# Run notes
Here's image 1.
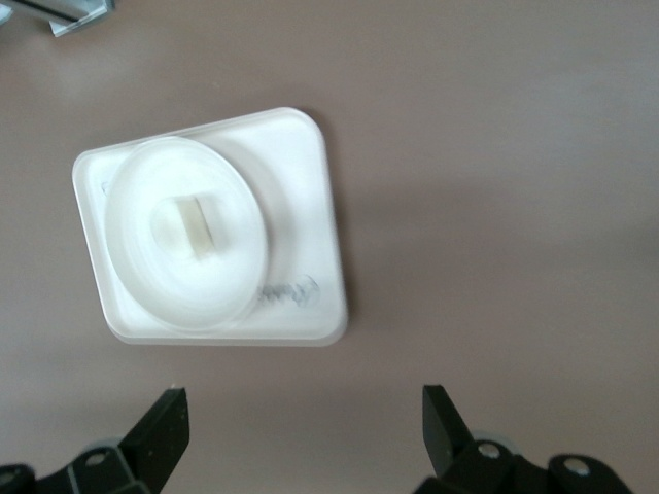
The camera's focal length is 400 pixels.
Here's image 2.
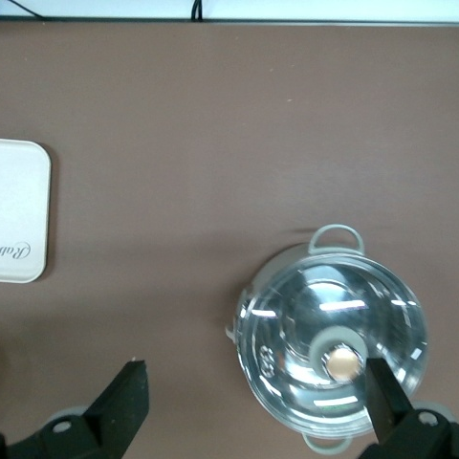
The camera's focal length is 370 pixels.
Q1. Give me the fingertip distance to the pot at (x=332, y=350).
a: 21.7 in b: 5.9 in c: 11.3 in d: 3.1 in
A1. c

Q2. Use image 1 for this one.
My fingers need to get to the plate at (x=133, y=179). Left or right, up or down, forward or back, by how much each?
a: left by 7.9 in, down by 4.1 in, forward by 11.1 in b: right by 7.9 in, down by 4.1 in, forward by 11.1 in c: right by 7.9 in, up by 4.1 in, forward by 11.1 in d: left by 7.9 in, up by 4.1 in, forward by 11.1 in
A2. d

